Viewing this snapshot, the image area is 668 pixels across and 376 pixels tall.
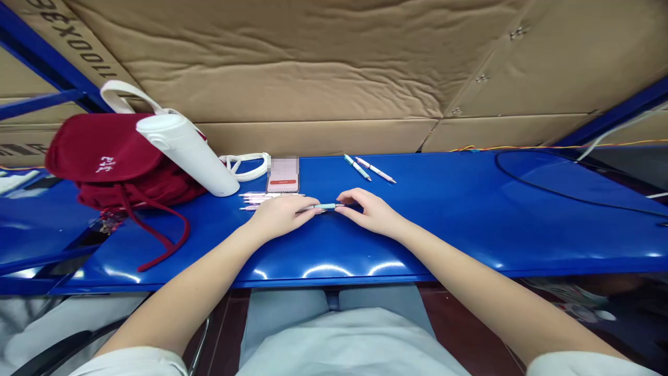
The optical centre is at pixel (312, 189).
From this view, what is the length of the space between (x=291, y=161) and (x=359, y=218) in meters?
0.288

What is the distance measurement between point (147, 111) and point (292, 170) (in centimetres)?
35.3

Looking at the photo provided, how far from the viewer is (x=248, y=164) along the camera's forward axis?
0.492 metres

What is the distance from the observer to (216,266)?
21.4 centimetres

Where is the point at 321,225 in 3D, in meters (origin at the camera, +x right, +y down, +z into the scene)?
(0.017, 0.087, 0.298)

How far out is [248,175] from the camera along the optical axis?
1.381ft

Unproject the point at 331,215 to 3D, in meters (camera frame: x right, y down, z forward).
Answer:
(0.037, 0.067, 0.314)

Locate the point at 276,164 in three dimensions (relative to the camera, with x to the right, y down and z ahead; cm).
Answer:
(-10.0, -9.1, 45.7)

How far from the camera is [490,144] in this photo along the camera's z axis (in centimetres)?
49.7

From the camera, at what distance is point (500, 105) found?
15.67 inches

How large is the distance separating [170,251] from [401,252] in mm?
398

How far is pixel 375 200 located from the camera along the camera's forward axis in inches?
10.67

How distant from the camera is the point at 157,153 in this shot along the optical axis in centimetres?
27.5

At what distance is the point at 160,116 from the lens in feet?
0.764

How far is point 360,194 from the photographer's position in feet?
0.901
